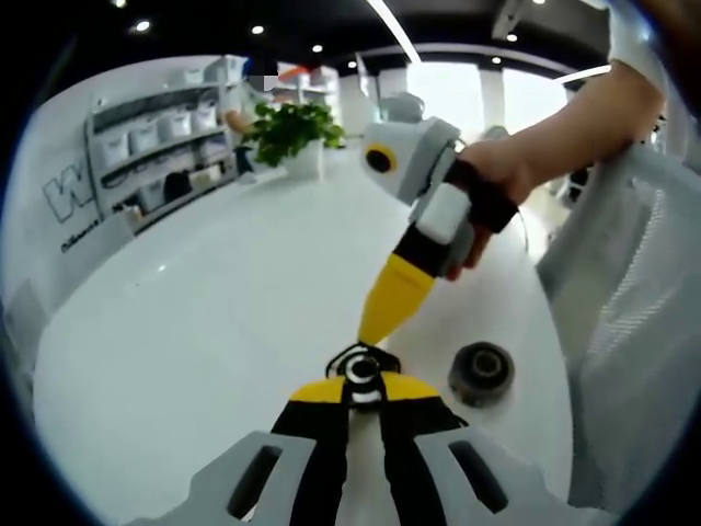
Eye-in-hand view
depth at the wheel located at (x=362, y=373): 12 cm.
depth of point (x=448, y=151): 14 cm.
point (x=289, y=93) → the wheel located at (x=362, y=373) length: 398 cm.
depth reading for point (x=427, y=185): 17 cm.
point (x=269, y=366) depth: 16 cm.
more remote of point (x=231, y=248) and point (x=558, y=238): Point (x=231, y=248).
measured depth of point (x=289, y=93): 275 cm.
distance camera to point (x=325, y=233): 34 cm.
